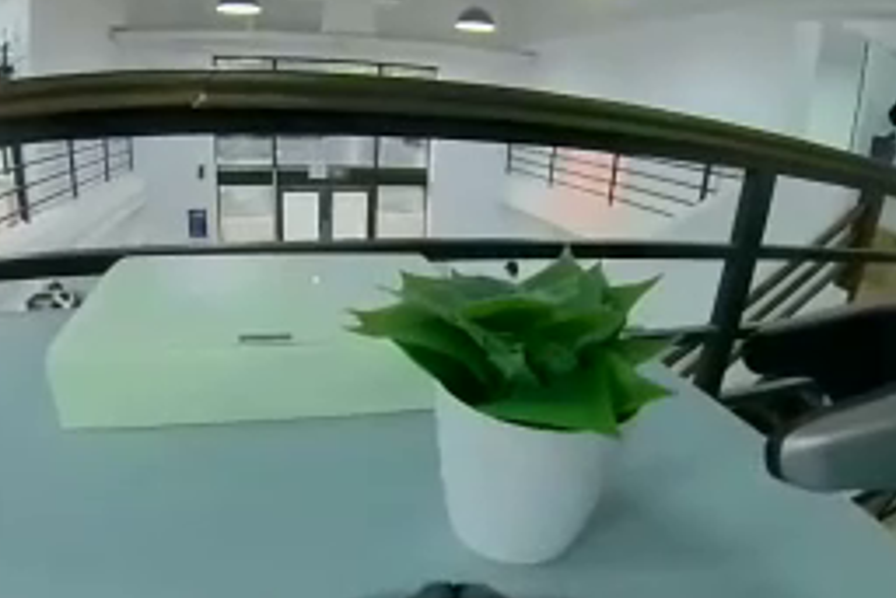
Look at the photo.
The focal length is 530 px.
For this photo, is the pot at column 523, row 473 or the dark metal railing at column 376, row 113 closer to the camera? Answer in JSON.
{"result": "pot"}
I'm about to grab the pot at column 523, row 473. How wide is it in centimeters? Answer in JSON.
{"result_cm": 8.2}
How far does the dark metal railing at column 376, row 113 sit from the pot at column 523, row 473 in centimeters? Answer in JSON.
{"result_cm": 53.8}
